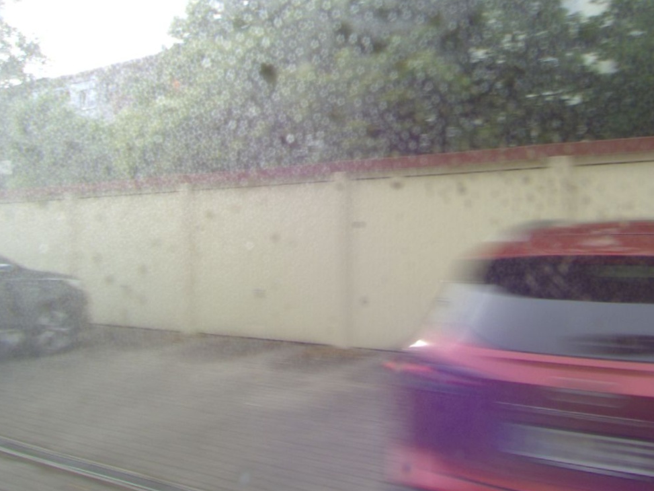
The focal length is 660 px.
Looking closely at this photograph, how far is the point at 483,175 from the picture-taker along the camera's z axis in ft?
25.3

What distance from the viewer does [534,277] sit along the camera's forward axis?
2.57m

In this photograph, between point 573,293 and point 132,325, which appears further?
point 132,325

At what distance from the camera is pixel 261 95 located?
45.7 feet

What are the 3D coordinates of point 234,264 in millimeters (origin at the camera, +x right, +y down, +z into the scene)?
(-1373, 277, 9880)

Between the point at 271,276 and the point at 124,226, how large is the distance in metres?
3.25

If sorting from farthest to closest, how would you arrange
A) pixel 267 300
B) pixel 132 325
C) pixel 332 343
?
pixel 132 325, pixel 267 300, pixel 332 343

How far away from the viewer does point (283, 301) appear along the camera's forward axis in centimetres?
937

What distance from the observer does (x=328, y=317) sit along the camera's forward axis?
352 inches

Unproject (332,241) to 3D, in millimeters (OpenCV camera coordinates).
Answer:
(70, -53, 8907)

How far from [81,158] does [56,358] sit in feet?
41.7

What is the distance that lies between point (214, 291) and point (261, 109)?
484cm

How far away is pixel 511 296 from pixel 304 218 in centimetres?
668

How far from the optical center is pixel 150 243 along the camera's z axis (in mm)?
10878

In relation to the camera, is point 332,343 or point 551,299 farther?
point 332,343

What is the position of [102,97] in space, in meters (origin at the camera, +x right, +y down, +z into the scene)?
(-14.71, -9.37, 43.56)

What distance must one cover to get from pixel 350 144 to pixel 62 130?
11.9 meters

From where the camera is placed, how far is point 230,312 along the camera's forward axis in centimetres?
992

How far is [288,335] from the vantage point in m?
9.30

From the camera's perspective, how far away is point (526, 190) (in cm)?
746

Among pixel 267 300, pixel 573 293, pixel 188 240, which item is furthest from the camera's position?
pixel 188 240

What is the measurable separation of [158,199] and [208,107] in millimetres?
3491

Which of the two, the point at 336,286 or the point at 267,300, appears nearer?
the point at 336,286
